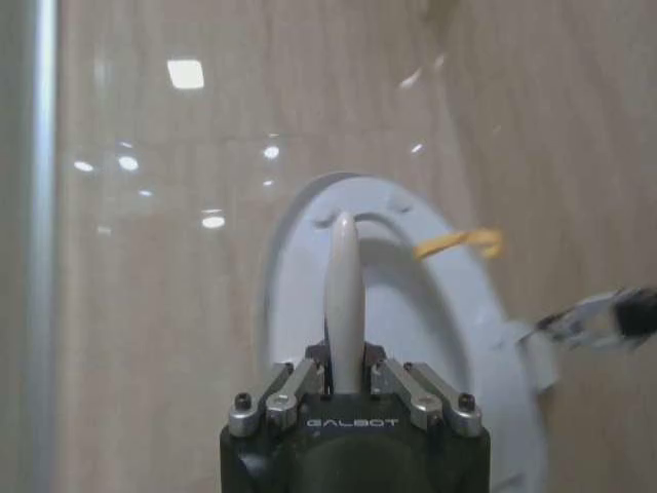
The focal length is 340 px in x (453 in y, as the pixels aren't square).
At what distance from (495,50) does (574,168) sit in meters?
0.314

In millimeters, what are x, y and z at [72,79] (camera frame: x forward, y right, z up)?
(740, -579, 295)

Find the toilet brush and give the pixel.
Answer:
(343,303)

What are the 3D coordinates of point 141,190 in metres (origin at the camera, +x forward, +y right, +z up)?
(0.700, -0.401, 0.102)

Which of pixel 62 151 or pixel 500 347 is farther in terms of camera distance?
pixel 62 151

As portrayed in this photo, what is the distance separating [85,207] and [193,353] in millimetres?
317

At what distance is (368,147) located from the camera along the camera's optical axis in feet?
2.748

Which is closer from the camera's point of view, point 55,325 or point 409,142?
point 55,325

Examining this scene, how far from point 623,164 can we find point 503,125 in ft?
0.972

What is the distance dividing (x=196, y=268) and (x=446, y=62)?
0.815m

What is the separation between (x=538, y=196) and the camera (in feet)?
2.506

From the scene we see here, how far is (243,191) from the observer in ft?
2.437

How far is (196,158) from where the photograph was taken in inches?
29.31

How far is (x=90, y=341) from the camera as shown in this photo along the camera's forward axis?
0.605 m

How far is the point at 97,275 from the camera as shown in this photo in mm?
638

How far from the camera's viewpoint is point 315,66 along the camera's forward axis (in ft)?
2.898

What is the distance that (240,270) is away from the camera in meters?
0.691
